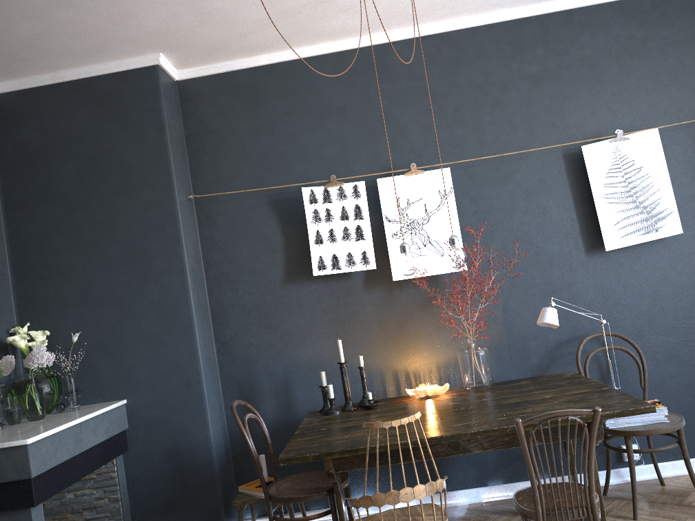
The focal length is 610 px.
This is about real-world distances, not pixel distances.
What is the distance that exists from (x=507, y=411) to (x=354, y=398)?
1.24 metres

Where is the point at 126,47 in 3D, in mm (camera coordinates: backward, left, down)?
(-3567, 1285, -1237)

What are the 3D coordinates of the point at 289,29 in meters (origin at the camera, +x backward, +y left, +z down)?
(-3.67, 0.35, -1.38)

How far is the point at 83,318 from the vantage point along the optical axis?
3.68m

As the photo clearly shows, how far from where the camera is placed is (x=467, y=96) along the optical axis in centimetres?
390

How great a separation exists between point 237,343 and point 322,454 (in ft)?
4.83

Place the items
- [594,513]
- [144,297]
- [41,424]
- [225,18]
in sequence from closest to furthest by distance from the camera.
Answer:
[594,513] → [41,424] → [225,18] → [144,297]

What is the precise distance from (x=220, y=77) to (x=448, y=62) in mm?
1480

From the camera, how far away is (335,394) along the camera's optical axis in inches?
152

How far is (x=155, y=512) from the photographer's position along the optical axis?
359 cm

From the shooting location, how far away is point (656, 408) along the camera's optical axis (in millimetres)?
3236

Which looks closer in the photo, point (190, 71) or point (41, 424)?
point (41, 424)

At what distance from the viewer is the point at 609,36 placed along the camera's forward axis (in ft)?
12.7

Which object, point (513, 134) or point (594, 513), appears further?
point (513, 134)

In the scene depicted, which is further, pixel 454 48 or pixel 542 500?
pixel 454 48

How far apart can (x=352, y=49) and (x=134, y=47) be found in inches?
52.5

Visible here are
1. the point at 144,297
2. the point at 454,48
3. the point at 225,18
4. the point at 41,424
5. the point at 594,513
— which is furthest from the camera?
the point at 454,48

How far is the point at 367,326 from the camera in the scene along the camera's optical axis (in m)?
3.86

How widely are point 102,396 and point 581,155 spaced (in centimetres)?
328

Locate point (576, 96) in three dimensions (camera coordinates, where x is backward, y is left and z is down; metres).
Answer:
(-3.85, -1.44, -1.03)

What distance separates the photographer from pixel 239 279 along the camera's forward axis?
3933mm

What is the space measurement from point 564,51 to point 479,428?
99.6 inches

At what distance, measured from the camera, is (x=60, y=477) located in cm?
289
